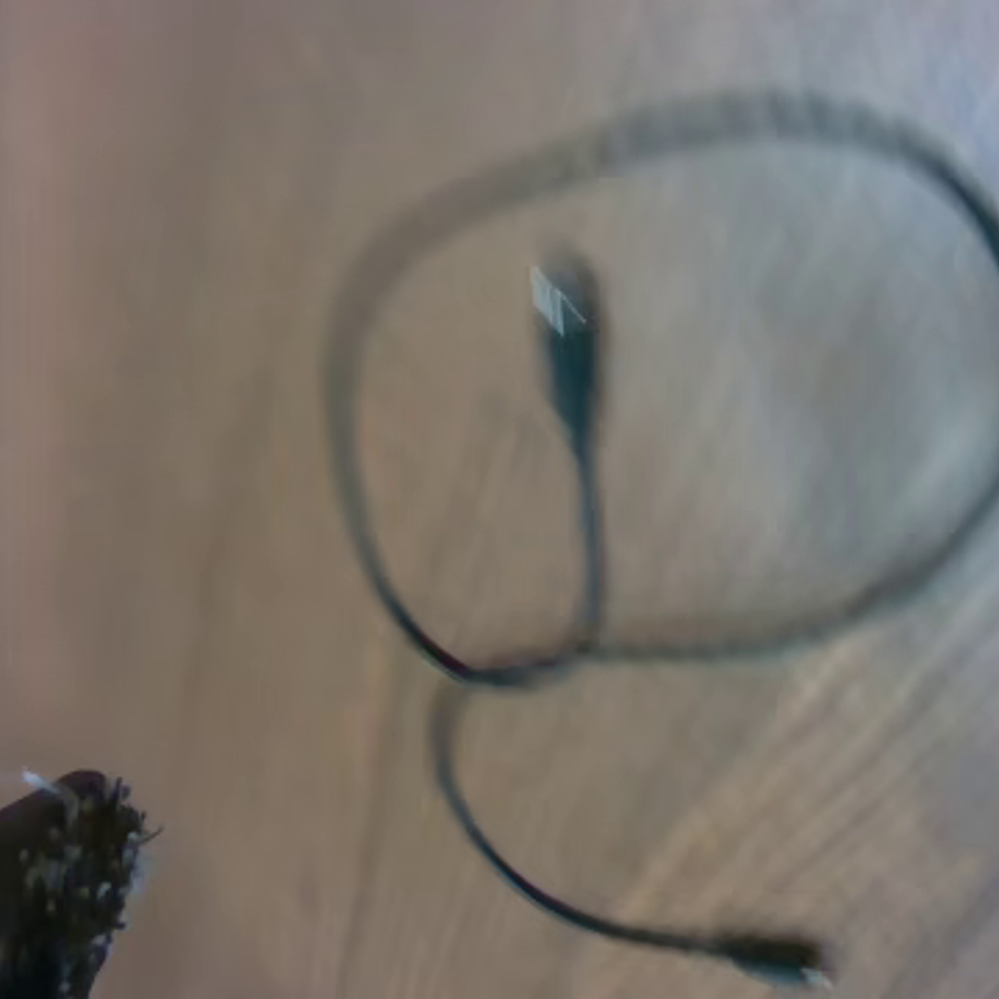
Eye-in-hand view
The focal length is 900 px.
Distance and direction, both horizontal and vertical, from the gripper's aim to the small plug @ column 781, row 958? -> Right 5.9 centimeters, down 17.8 centimeters.
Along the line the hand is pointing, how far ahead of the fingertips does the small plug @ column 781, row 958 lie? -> 12.4 centimeters.
